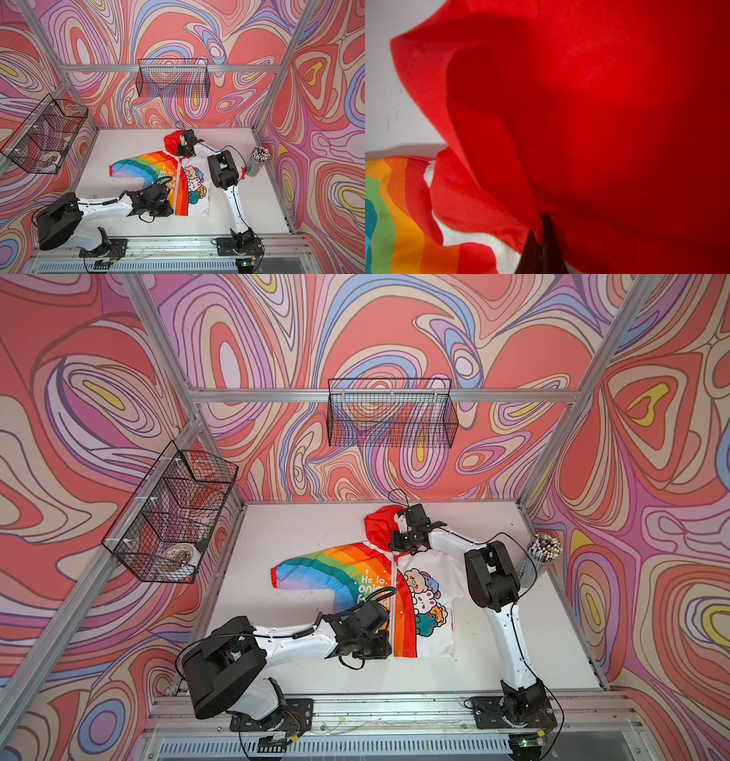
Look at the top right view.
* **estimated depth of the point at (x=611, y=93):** 3.6 in
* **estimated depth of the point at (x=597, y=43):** 3.5 in
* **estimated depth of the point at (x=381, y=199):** 7.0 in
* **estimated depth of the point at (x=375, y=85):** 9.7 in
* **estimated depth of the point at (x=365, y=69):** 10.7 in
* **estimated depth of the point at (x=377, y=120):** 9.2 in
